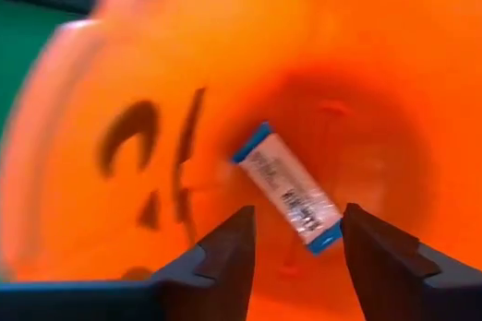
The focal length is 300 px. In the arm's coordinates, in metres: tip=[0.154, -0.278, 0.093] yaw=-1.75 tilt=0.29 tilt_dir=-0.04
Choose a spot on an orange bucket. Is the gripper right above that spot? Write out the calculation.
Orange bucket: at (136, 107)
Spot straight below the gripper: (295, 186)
Gap right in the image ≈ -0.055 m
Gap up in the image ≈ 0.039 m
Image right, in the arm's axes = (cos(yaw), sin(yaw)) = (cos(-1.75), sin(-1.75)) = (-0.178, -0.984)
Image up, in the arm's axes = (-sin(yaw), cos(yaw)) = (0.984, -0.178)
Move = gap right · image right + gap up · image up = -0.055 · (-0.178, -0.984) + 0.039 · (0.984, -0.178) = (0.048, 0.047) m
New position = tip + move = (0.154, -0.278) + (0.048, 0.047) = (0.202, -0.231) m
Length of the move = √(0.048² + 0.047²) = 0.067 m
Lined up (within 0.02 m)? 0.067 ≥ 0.02, so no
